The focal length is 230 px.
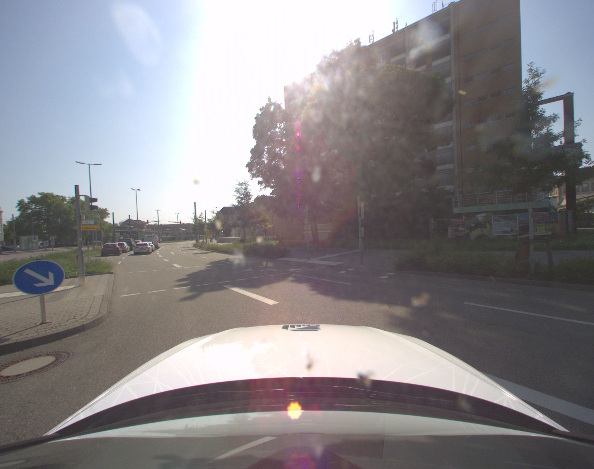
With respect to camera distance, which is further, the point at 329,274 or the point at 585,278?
the point at 329,274

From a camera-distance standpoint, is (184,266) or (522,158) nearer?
(522,158)

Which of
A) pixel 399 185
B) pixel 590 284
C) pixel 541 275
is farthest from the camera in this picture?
pixel 399 185

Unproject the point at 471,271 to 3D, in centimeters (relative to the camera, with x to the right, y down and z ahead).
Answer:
(589, 123, 782)

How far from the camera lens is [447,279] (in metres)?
7.56

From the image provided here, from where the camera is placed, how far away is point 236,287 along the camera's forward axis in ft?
24.4

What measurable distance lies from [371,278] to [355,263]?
411cm

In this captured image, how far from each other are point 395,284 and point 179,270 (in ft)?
33.3

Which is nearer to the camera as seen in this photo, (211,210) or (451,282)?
(451,282)

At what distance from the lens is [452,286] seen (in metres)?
6.54

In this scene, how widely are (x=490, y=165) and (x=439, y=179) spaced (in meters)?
37.8

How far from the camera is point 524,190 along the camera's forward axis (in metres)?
7.07

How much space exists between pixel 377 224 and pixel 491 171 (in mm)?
23004

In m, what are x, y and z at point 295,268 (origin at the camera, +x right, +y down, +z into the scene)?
(-0.06, 1.66, 11.45)

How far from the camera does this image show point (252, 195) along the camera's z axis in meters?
21.4

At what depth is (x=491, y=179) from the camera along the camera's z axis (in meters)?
7.46

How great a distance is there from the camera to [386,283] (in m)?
7.22

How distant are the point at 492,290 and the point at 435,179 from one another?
41183mm

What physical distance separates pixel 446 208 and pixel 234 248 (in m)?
22.4

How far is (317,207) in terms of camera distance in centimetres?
2176

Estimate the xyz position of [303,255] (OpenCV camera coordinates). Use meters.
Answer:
(0.51, 1.57, 17.74)

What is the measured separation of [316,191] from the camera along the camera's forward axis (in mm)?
20906

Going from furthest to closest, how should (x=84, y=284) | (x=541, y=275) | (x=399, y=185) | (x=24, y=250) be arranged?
(x=24, y=250) → (x=399, y=185) → (x=541, y=275) → (x=84, y=284)
